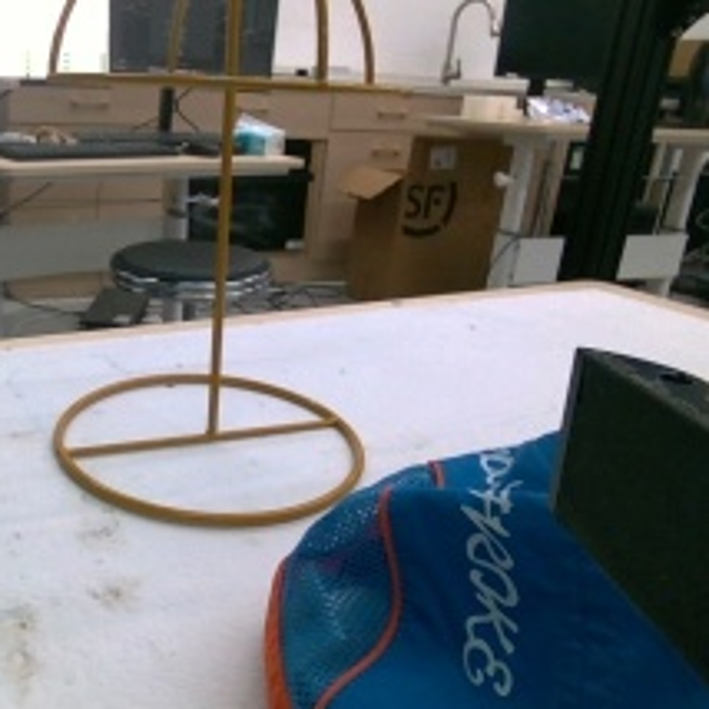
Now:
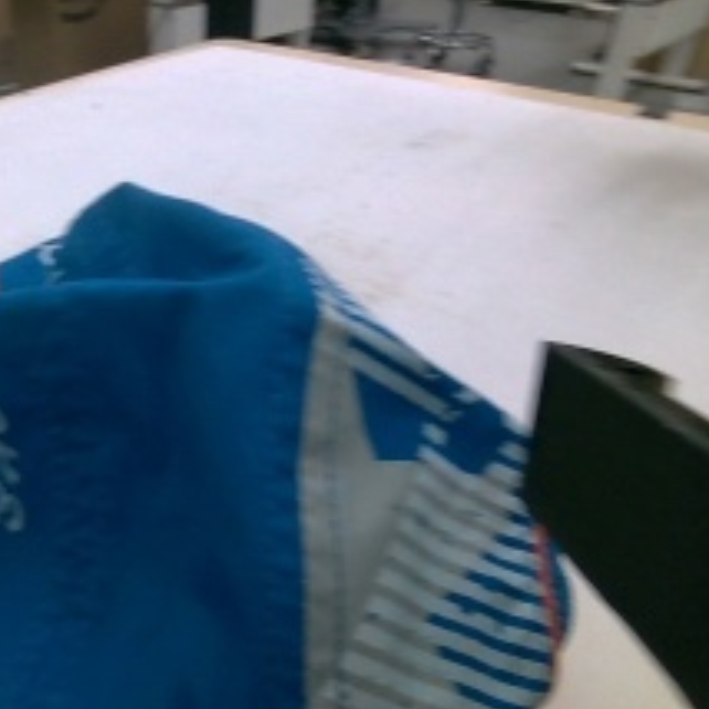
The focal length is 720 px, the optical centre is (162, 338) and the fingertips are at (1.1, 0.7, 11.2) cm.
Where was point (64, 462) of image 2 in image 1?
[578, 648]
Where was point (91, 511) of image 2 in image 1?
[599, 700]
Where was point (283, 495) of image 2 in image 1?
out of view
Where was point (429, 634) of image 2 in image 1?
out of view
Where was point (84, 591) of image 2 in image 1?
out of view
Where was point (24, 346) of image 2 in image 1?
[567, 541]
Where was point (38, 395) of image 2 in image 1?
[564, 584]
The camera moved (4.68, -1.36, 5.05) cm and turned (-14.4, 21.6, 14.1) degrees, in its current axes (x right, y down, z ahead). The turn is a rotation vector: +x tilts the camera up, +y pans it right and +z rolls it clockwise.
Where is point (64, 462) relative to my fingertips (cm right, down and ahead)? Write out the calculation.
In image 1: (578, 648)
Lens distortion: small
Corrected for the turn = (578, 648) rotated by (14.4, -21.6, -14.1) degrees = (287, 366)
Parallax in x = 287 − 64 = 223 px
Pixels from centre = 287 − 162 = 125 px
Depth = (focal length × move right − pixels from centre × move ahead) / parallax = (720 × 4.68 − 125 × 5.05) / 223 = (3369.6 − 631.25) / 223 = 2738.35 / 223 = 12.3 cm
Right of the camera = (x − centre x) × depth / focal length = (64 − 162) × 12.3 / 720 = -1.7 cm
Down from the camera = (y − centre y) × depth / focal length = (462 − 338) × 12.3 / 720 = 2.1 cm
From the fingertips = (right, down, depth) − fingertips = (-1.7, 2.1, 12.3) − (1.1, 0.7, 11.2) = (-2.8, 1.4, 1.1) cm
Between the fingers? maybe
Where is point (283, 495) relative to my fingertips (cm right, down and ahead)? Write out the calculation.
In image 1: out of view, so can't triangulate
Depth by eye ≈ 11.6 cm
Right of the camera = (x − centre x) × depth / focal length = (283 − 162) × 11.6 / 720 = 1.9 cm
Down from the camera = (y − centre y) × depth / focal length = (495 − 338) × 11.6 / 720 = 2.5 cm
From the fingertips = (right, down, depth) − fingertips = (1.9, 2.5, 11.6) − (1.1, 0.7, 11.2) = (0.8, 1.8, 0.4) cm
Between the fingers? no
